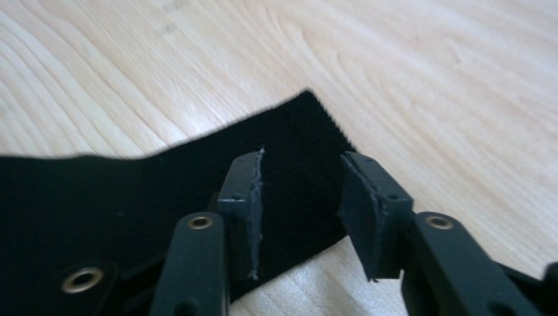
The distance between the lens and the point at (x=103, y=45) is 0.18 m.
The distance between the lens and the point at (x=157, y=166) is 0.12 m.
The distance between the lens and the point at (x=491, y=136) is 0.15 m.
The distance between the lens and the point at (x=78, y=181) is 0.12 m.
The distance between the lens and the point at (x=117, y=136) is 0.14 m.
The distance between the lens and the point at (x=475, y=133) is 0.15 m.
